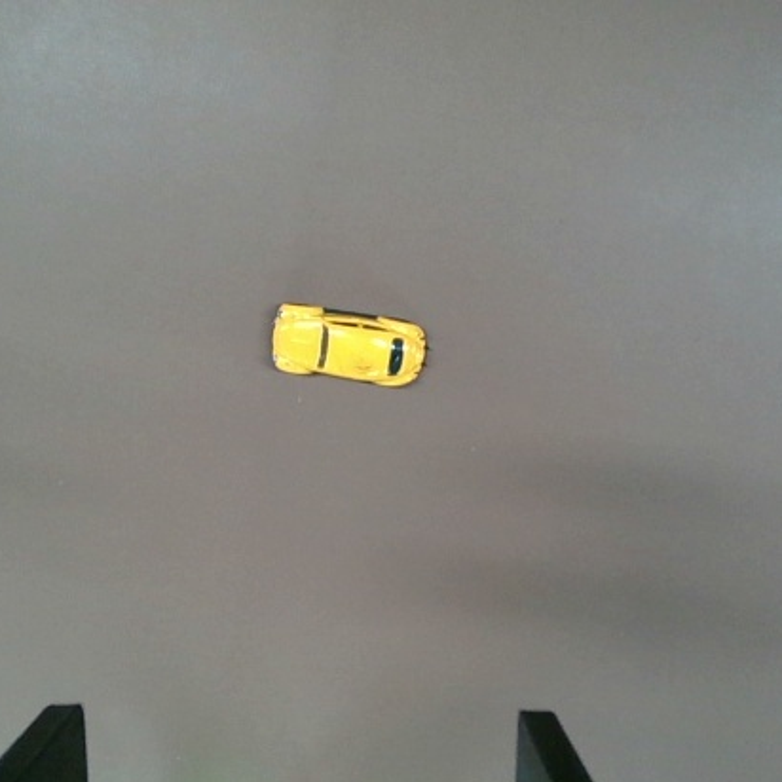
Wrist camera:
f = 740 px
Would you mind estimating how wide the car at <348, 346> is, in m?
Just about 0.046 meters.
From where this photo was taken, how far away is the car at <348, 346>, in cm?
Close to 49.3 centimeters.
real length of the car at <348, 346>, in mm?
It measures roughly 107 millimeters.
